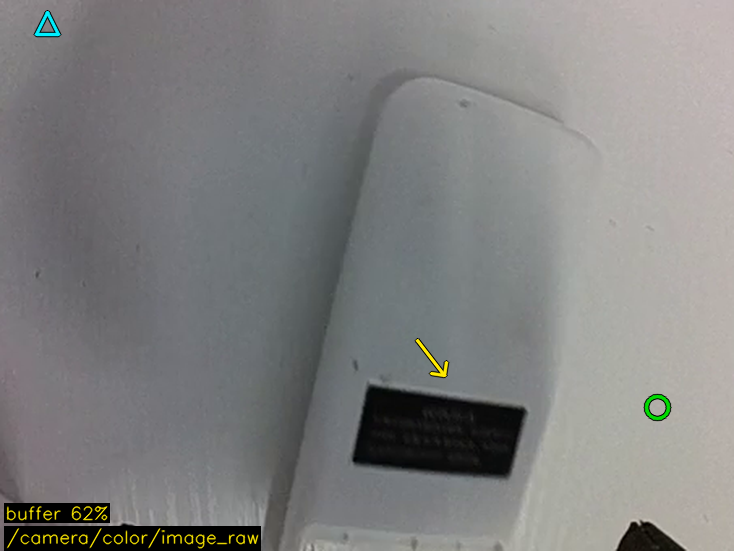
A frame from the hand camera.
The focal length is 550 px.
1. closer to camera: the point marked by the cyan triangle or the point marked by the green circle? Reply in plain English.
The point marked by the cyan triangle is closest.
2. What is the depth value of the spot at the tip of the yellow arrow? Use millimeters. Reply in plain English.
That's 114 mm.
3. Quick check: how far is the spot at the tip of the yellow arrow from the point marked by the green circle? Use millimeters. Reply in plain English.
The distance is about 80 mm.
